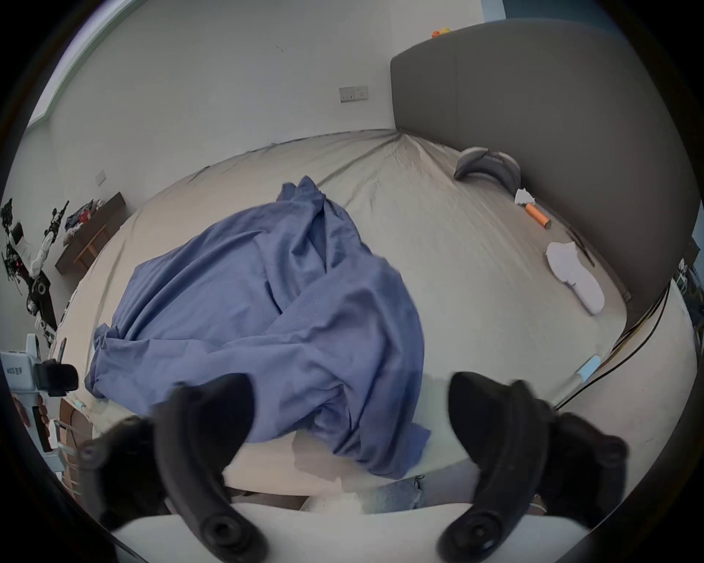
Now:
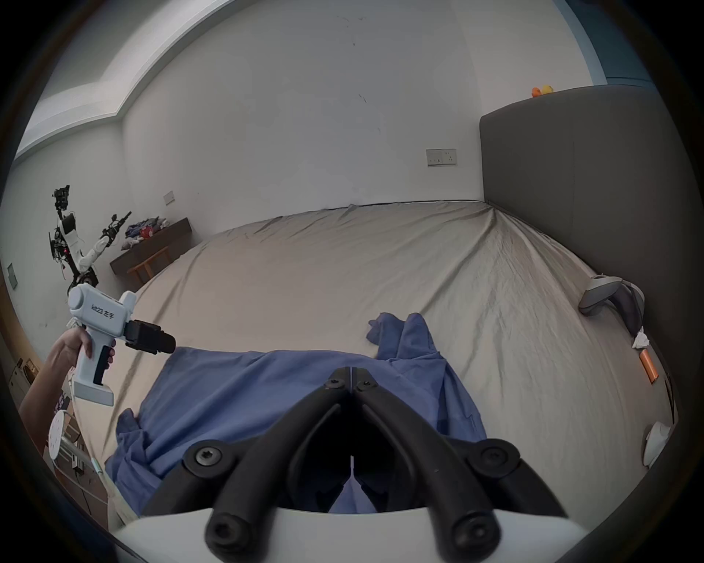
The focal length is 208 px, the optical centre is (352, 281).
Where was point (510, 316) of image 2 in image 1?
[386, 180]
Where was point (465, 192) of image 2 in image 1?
[378, 123]
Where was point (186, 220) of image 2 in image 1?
[119, 194]
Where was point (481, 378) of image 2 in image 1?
[357, 207]
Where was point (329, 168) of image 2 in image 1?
[250, 114]
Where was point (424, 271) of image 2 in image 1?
[324, 168]
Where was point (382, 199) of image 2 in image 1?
[300, 135]
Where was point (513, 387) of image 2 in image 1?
[382, 209]
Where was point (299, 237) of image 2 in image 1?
[226, 173]
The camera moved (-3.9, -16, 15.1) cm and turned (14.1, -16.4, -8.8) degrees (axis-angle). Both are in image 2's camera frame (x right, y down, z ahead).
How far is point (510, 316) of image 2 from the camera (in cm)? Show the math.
Match in image 1: (386, 180)
Lens distortion: too large to triangulate
Depth by eye ≈ 28.6 cm
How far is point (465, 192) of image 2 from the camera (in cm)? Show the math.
Match in image 1: (378, 123)
Lens distortion: too large to triangulate
Depth by eye ≈ 104.4 cm
